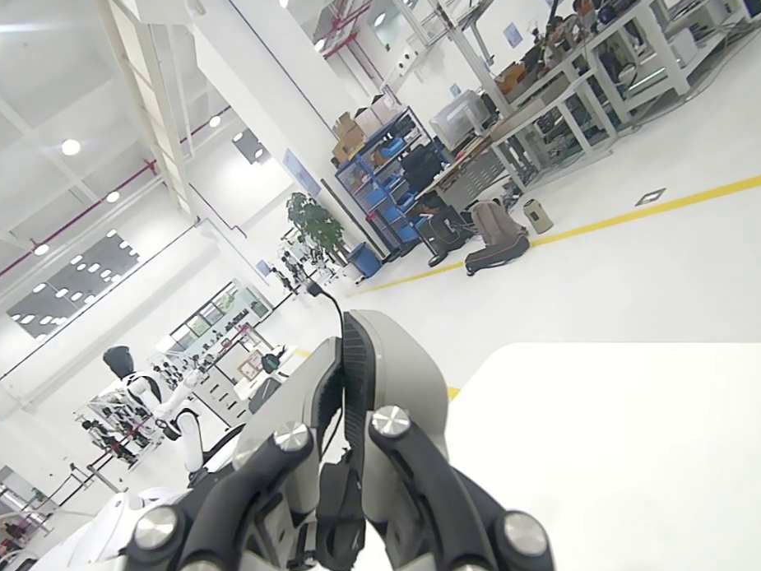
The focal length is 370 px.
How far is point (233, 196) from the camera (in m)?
7.26
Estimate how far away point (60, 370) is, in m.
6.55
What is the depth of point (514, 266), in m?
2.73
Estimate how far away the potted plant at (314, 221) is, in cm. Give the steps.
Actual size ~ 121.7 cm
Edge pixels: (289, 199), (345, 249)
Size in the image = sqrt((345 - 289)**2 + (249 - 199)**2) = 75 px
Distance from the camera = focal length * actual size / size in the image = 370 * 121.7 / 75 = 600.4 cm
